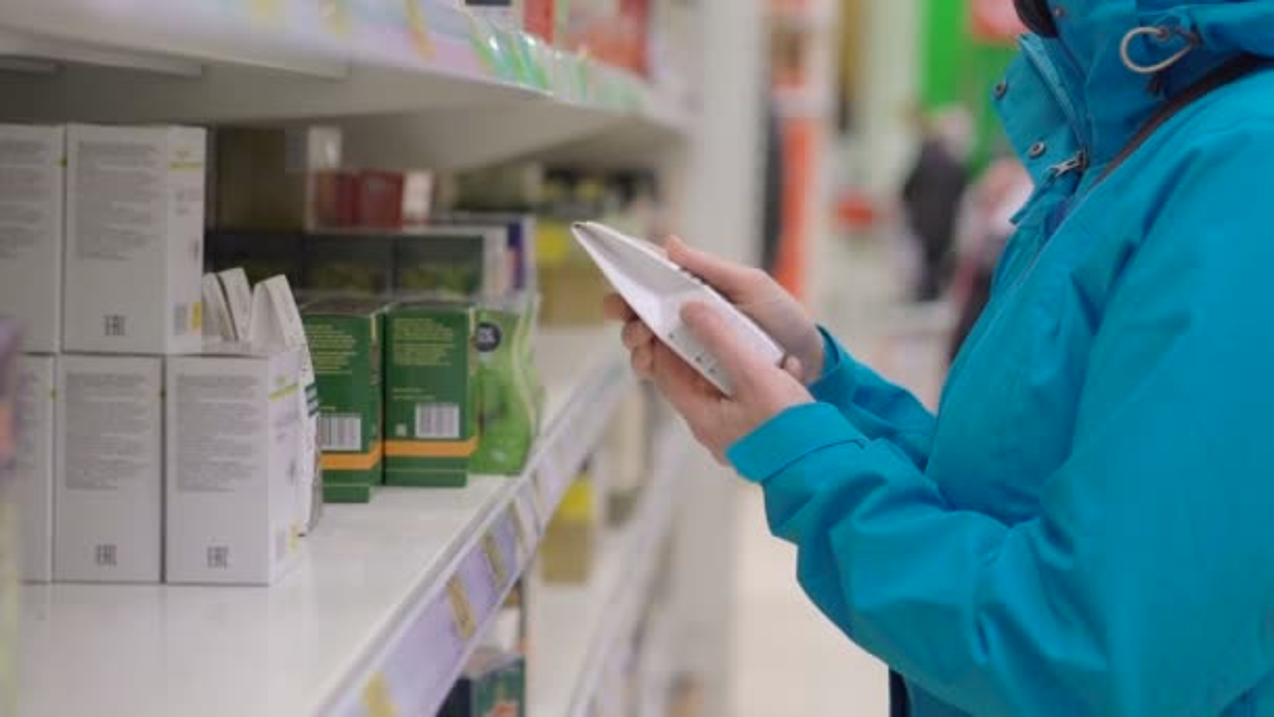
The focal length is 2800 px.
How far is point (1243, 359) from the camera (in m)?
1.703
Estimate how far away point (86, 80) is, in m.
2.102
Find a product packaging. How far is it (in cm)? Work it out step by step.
Location: (292, 334)
Opposite edges: (271, 277), (317, 523)
Apparent size = √((317 − 271)² + (523 − 277)²) = 250 px
True size ≈ 17.2 cm
Distance = focal length × true size / apparent size = 2800 × 17.2 / 250 = 192.6 cm
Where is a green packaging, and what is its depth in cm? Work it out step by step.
Location: (348, 395)
Opposite edges: (344, 298), (353, 502)
Apparent size = √((353 − 344)² + (502 − 298)²) = 204 px
True size ≈ 14.9 cm
Distance = focal length × true size / apparent size = 2800 × 14.9 / 204 = 204.5 cm
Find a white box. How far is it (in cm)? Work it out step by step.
Location: (231, 466)
Opposite edges: (227, 583), (239, 349)
Apparent size = √((239 − 227)² + (583 − 349)²) = 234 px
True size ≈ 15.3 cm
Distance = focal length × true size / apparent size = 2800 × 15.3 / 234 = 183.1 cm
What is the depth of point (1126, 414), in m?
1.710
